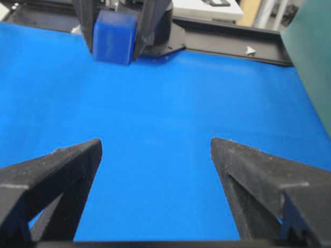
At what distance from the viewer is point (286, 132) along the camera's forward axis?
624mm

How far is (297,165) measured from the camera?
106mm

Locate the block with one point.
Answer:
(114, 36)

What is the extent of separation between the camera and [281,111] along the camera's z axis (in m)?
0.666

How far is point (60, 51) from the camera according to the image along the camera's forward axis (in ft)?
2.266

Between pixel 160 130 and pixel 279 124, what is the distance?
22.8 centimetres

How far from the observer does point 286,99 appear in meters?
0.701

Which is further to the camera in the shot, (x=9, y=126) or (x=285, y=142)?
(x=285, y=142)

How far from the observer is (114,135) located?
1.784ft

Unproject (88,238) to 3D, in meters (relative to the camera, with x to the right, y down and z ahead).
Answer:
(-0.091, 0.135, 0.404)

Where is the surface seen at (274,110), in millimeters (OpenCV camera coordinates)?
(209, -26, 665)

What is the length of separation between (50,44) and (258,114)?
0.438m

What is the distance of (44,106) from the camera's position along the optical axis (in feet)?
1.851

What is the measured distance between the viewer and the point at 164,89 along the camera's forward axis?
656 millimetres

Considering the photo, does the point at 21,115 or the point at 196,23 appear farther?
the point at 196,23

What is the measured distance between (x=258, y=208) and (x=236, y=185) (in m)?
0.012

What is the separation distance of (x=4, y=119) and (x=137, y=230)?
271 millimetres

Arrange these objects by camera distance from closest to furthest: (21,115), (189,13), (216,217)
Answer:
1. (216,217)
2. (21,115)
3. (189,13)
